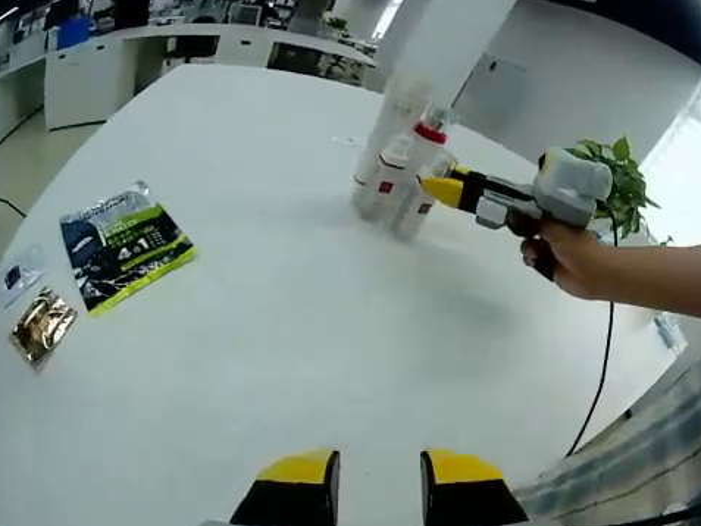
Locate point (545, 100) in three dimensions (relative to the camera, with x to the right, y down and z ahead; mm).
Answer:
(1771, -1633, 2225)

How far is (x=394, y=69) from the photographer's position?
2.300 meters

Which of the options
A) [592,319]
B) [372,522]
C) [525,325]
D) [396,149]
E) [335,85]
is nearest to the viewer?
[372,522]

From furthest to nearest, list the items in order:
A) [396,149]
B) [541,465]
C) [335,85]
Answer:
[335,85] → [396,149] → [541,465]

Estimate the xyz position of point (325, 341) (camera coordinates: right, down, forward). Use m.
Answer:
(-0.021, 0.063, 0.246)

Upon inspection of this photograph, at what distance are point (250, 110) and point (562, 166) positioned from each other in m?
0.544

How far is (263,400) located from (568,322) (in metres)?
0.466

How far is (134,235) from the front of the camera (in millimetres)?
252

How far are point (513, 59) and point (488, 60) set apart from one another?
13.61 inches

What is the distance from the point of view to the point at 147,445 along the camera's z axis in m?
0.142

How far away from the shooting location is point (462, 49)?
2.168 meters

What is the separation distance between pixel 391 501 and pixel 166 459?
0.508 ft

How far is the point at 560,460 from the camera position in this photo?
0.221m

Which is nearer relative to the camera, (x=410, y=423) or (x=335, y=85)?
(x=410, y=423)

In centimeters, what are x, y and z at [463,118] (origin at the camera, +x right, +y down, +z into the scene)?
(125.9, -173.3, 317.7)

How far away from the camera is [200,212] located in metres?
0.305

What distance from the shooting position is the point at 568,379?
313mm

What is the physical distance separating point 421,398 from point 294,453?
0.115 m

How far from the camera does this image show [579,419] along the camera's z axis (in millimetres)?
270

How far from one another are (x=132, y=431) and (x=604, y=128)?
3.004 metres

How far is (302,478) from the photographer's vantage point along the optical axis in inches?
3.02

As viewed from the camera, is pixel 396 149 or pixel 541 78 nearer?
pixel 396 149

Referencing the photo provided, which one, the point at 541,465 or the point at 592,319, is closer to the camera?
the point at 541,465
